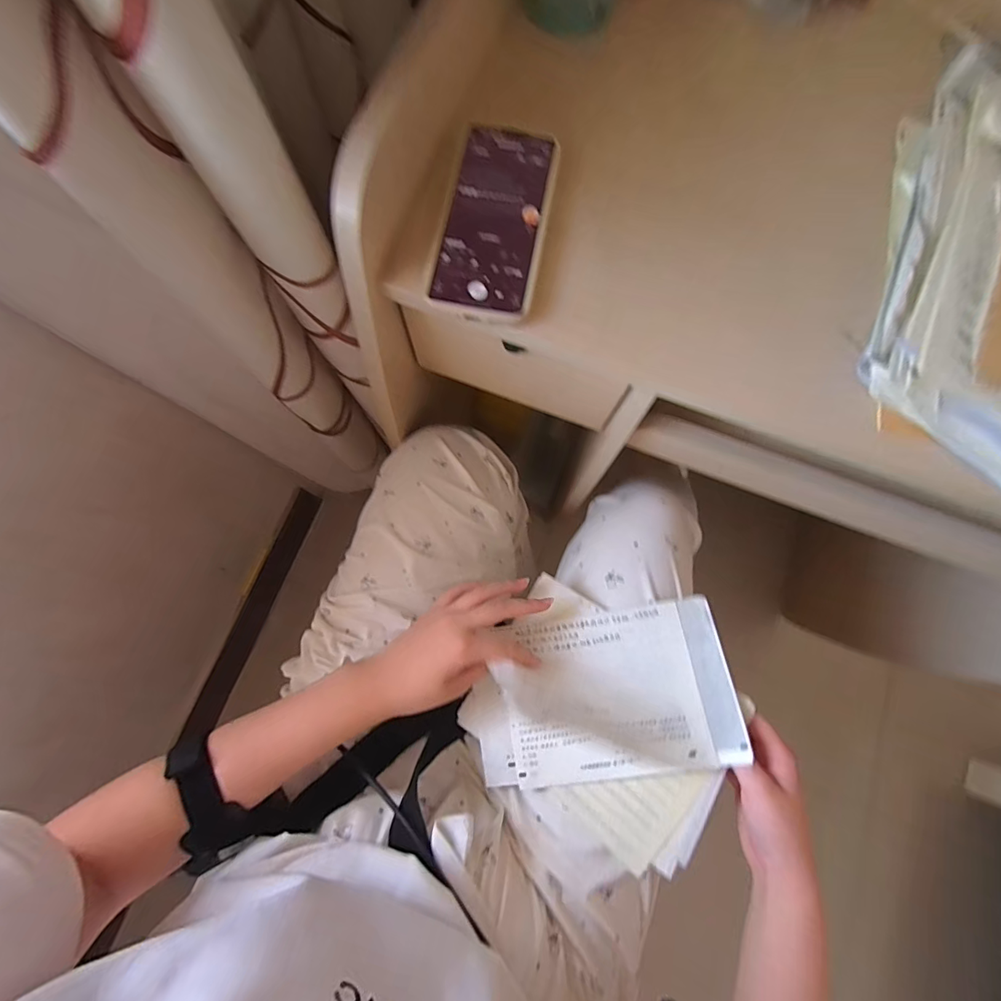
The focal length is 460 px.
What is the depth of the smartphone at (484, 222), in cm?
34.0
